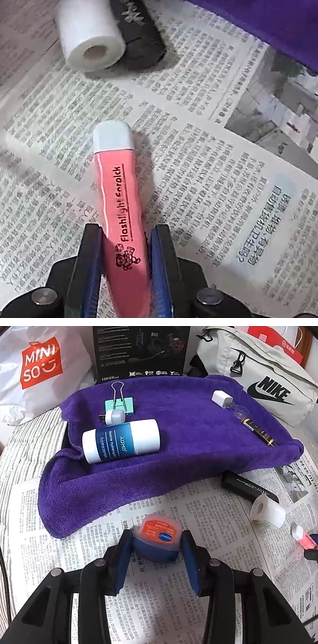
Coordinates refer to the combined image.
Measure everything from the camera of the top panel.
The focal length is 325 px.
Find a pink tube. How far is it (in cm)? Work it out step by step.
Location: (123, 215)
Edges: (105, 236), (144, 231)
Size in pixels = √((144 − 105)² + (236 − 231)²) = 39 px
Real size ≈ 1.4 cm
Depth = focal length × real size ÷ size in pixels = 325 × 1.4 ÷ 39 = 11.7 cm
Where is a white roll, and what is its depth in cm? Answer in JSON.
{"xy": [90, 30], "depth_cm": 13.5}
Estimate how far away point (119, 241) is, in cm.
11.3
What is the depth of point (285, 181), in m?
0.13
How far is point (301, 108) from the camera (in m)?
0.15
